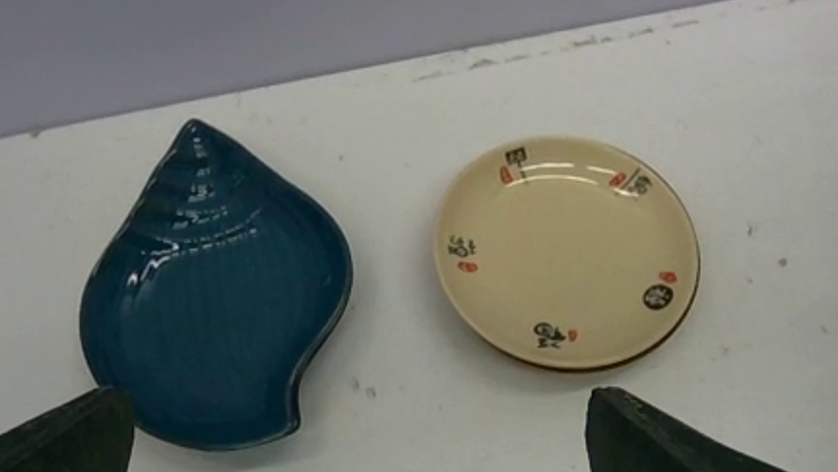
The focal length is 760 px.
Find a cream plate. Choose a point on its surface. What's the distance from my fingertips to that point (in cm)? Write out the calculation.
Where the fingertips would meet: at (355, 404), depth: about 14.9 cm
Cream plate: at (569, 249), depth: about 44.6 cm
Ahead = object depth - fingertip depth = 44.6 - 14.9 = 29.7 cm
Right of the fingertips: about 11.4 cm
Down from the fingertips: about -5.8 cm
Total distance = sqrt(ahead^2 + right^2 + down^2) = sqrt(29.7^2 + 11.4^2 + (-5.8)^2) = 32.3 cm
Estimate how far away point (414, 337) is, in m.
0.460
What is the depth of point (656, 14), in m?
0.540
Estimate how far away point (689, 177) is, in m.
0.485
